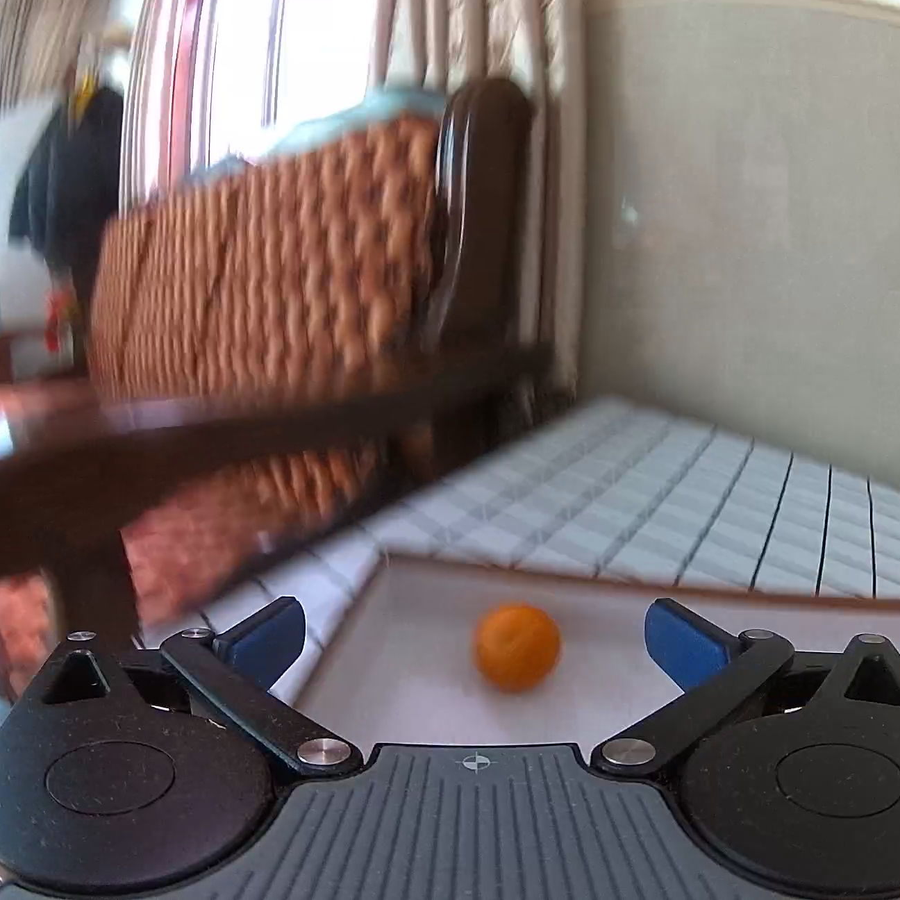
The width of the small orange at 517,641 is 0.040 metres.
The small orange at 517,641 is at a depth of 0.220 metres.
